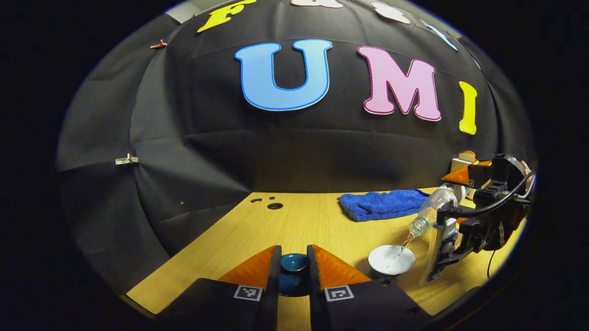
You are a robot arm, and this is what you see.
Out of the spot at pixel (393, 177) and the light wooden table located at (311, 225), which one is the farther away?
spot at pixel (393, 177)

distance the light wooden table located at (311, 225) and the spot at pixel (269, 66)
I need it in inches. Just the number.
21.7

distance camera the spot at pixel (269, 66)
I need it in inches. Just the number.
16.0

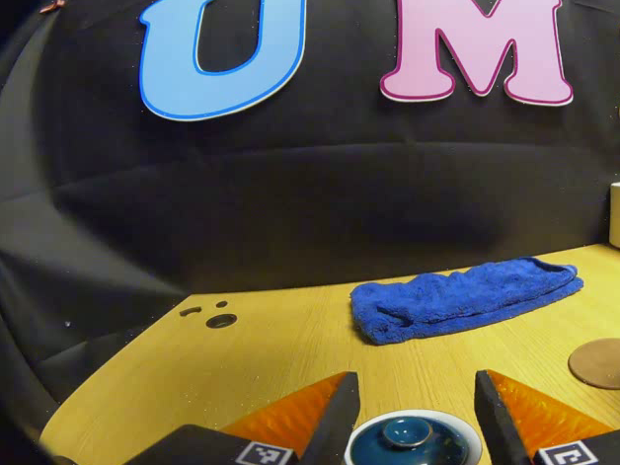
Out of the round coaster located at (611, 362) and the table located at (271, 353), which one is the farther away?
table

distance the round coaster located at (611, 362) and the table located at (271, 353)
I need it in inches. Just the number.
15.0

distance camera the folded blue towel located at (464, 296)
I need it in inches. Just the number.
14.4

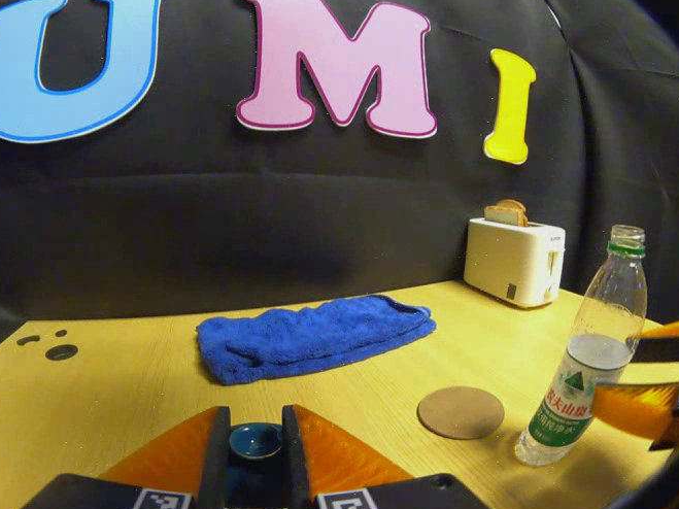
Out of the lid located at (255, 442) and the spot at pixel (422, 181), which one is the farther away?
spot at pixel (422, 181)

distance the spot at pixel (294, 97) and the spot at pixel (249, 198)
I need it in inches. Just the number.
7.1

distance camera the spot at pixel (373, 104)
I need it in inches. Just the number.
18.0

